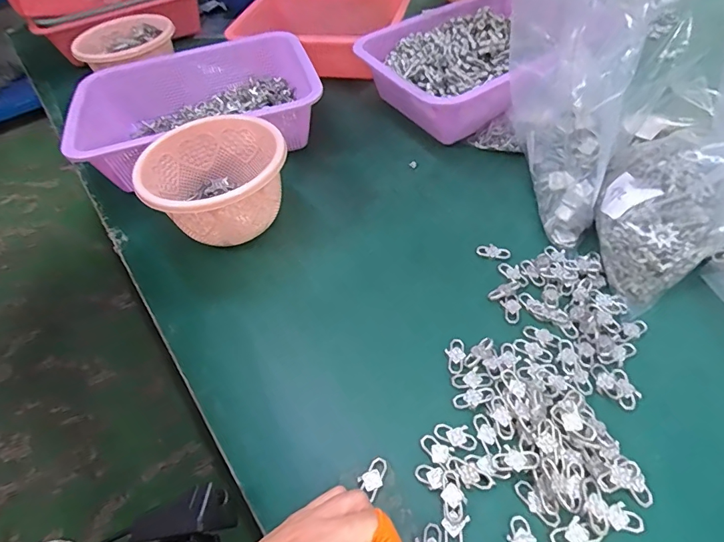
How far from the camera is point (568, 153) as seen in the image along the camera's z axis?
0.475m

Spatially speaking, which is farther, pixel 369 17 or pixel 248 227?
pixel 369 17

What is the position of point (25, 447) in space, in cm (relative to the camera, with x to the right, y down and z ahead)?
(-84.9, 44.6, 109.5)

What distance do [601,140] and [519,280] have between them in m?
0.188

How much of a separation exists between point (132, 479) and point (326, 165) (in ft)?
3.022

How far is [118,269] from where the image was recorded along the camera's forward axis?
138.1 cm

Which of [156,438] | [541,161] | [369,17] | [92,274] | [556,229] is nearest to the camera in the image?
[556,229]

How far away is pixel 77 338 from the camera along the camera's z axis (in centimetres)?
127.6

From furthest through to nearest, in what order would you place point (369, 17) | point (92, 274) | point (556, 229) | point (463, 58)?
1. point (92, 274)
2. point (369, 17)
3. point (463, 58)
4. point (556, 229)

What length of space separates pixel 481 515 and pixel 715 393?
201 mm

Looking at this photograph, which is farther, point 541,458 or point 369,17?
point 369,17

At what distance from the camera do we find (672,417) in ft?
1.040

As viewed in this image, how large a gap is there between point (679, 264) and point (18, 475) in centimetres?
140.7

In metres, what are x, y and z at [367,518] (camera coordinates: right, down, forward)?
(0.003, 0.149, 0.261)

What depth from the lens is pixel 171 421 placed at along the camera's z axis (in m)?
1.077

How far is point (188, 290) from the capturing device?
44.4 cm

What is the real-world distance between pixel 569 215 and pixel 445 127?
176 mm

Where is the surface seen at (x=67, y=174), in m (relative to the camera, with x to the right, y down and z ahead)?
(-1.183, -0.388, 1.744)

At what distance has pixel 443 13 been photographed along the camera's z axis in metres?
0.626

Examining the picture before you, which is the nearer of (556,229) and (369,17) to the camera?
(556,229)

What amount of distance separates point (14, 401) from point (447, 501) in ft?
4.475

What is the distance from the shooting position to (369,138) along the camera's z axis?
571 mm

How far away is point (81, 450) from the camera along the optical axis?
42.08 inches
